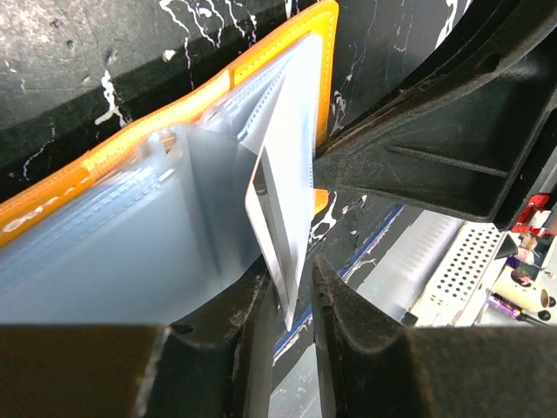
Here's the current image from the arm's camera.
Need the farther of the spot at pixel <545, 200> and the spot at pixel <102, 84> from the camera. The spot at pixel <545, 200>.
Are the camera and the spot at pixel <259, 131> separated by more than 0.08m? Yep.
Let me know the depth of the spot at pixel <352, 94>. 0.181m.
Depth to the spot at pixel <411, 330>, please. 0.034m.
Straight-line distance, the spot at pixel <397, 134> to the spot at pixel <337, 223>? 0.104m.
